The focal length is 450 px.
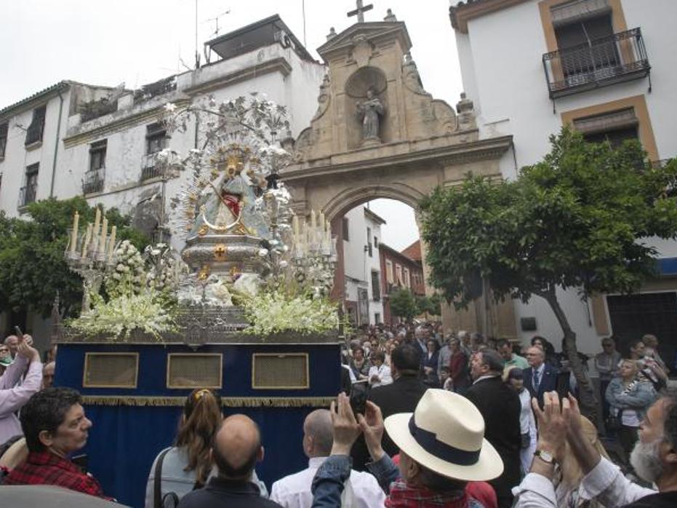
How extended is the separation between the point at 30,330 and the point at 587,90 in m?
21.0

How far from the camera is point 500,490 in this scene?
378 centimetres

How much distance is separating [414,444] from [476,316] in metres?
10.8

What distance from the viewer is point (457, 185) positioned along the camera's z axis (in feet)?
41.7

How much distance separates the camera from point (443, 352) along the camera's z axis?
8.99 m

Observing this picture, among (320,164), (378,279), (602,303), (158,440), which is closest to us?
(158,440)

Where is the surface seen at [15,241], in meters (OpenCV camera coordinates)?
(-10.42, -0.41, 13.65)

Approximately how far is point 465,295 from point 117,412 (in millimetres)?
7466

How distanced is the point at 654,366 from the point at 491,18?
37.7 feet

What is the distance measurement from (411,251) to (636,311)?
38.0m

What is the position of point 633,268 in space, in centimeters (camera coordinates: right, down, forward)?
(547, 26, 888)

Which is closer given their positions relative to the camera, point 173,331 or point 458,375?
point 173,331

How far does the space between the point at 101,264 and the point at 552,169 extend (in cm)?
803

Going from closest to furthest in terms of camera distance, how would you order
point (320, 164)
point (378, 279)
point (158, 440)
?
point (158, 440) → point (320, 164) → point (378, 279)

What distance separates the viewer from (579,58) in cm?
1281

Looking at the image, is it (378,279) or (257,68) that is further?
(378,279)

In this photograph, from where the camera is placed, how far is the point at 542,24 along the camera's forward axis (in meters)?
13.4

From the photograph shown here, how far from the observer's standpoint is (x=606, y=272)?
8133mm

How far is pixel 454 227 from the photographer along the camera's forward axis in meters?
9.28

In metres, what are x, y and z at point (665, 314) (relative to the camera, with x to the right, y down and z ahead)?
(7.56, 1.41, 11.13)

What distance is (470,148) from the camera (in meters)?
12.8

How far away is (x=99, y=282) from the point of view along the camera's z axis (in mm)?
5250
